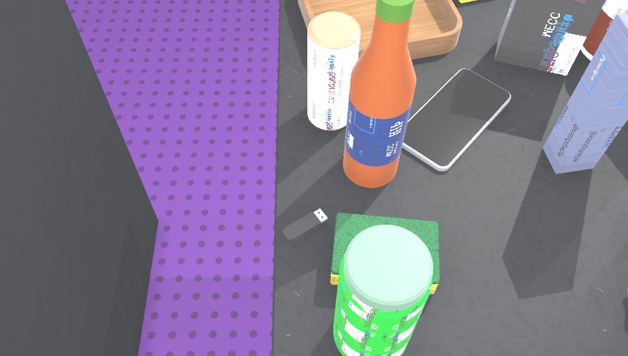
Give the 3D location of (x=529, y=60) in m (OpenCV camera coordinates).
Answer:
(0.269, -0.146, 0.720)

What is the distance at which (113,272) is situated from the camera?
1.154 metres

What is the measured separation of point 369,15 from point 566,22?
246 millimetres

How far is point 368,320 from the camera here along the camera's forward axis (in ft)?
1.377

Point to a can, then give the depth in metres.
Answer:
(330, 67), 0.583 metres

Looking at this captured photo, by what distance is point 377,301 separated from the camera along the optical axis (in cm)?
39.6

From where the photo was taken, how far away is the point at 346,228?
1.850 ft

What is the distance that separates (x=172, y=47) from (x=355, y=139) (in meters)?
1.455

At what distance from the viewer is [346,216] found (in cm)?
57.1

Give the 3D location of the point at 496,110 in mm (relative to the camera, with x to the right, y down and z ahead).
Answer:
(214, -79, 679)

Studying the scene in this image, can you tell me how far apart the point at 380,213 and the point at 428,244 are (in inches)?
2.83

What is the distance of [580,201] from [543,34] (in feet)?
0.674

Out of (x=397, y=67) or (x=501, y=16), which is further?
(x=501, y=16)

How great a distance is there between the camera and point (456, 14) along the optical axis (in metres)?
0.740

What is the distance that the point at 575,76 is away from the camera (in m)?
0.723

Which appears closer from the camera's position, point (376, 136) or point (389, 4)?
point (389, 4)

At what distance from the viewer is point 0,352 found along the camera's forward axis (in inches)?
28.40

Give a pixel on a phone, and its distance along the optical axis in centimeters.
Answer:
(453, 119), 67.1 centimeters

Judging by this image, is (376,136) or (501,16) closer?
(376,136)
